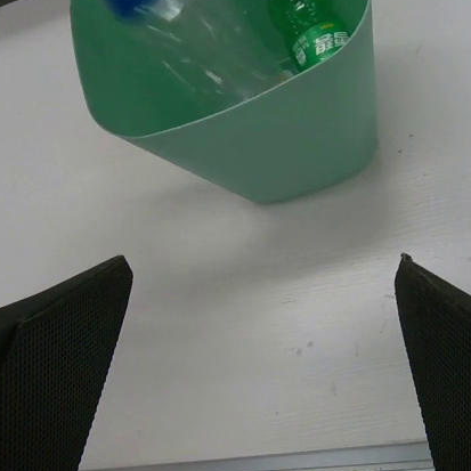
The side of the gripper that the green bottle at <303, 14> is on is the right.
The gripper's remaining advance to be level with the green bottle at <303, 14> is 0.327 meters.
